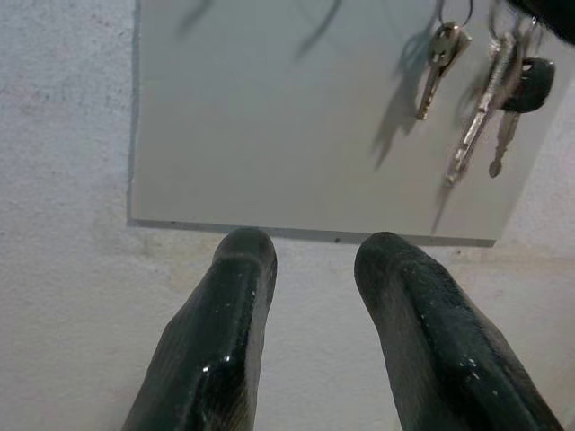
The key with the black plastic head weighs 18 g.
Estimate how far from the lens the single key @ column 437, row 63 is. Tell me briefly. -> That's 8.8 inches.
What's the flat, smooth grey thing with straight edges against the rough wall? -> It's a flat grey board or panel that keys are hanging in front of.
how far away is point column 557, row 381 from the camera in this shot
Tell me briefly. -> The depth is 17.8 inches.
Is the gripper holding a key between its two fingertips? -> No, the gap is empty.
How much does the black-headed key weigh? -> The black-headed key weighs 18 g.
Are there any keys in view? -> Yes, on the right.
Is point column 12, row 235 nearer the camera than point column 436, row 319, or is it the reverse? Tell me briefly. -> Point column 436, row 319.
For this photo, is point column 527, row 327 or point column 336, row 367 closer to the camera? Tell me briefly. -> Point column 336, row 367 is nearer.
